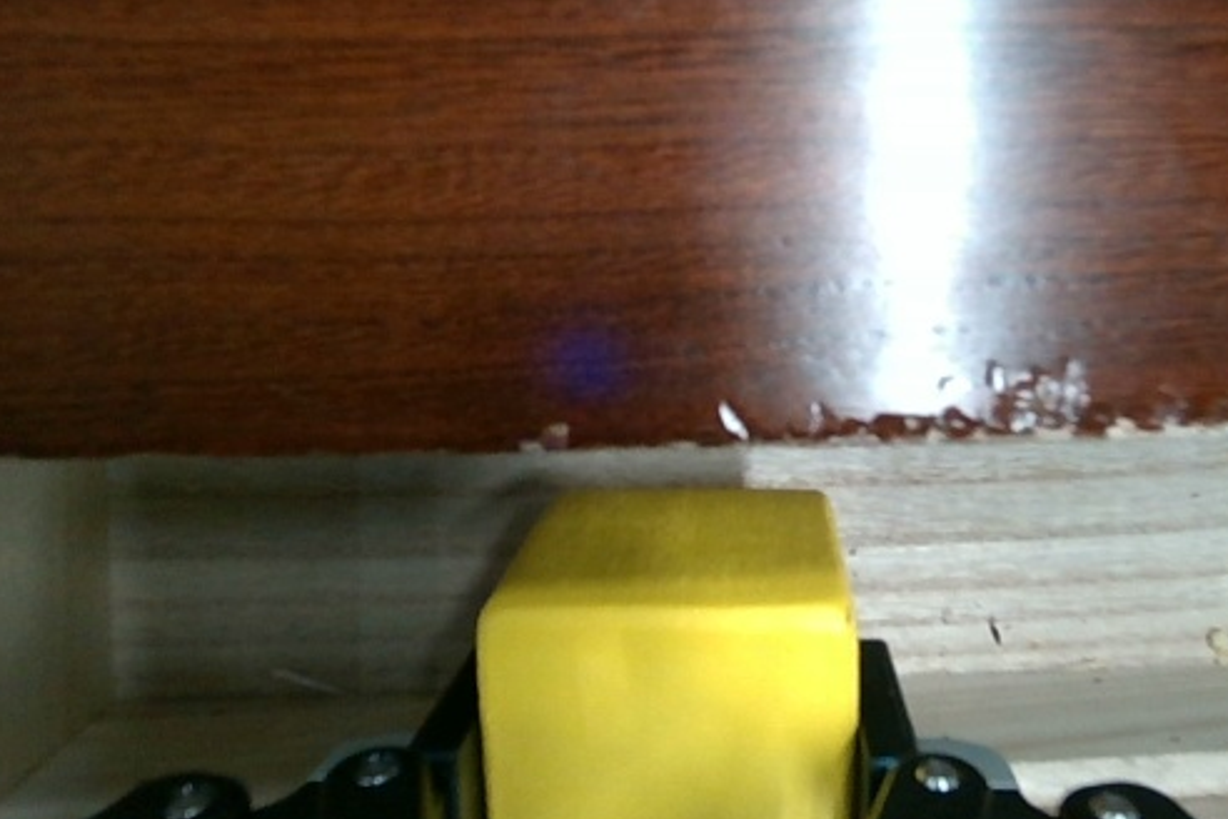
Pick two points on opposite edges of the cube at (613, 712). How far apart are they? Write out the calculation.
Real size ~ 4.9 cm
Endpoints: (480, 712), (857, 712)
Apparent size = 857 - 480 = 377 px
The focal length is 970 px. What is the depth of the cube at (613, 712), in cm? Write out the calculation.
Depth = focal length * real size / apparent size = 970 * 4.9 / 377 = 12.6 cm
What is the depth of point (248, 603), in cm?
19.6
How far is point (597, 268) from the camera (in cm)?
11.5
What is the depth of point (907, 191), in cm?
12.0
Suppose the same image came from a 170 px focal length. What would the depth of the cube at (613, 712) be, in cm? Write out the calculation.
Depth = focal length * real size / apparent size = 170 * 4.9 / 377 = 2.2 cm
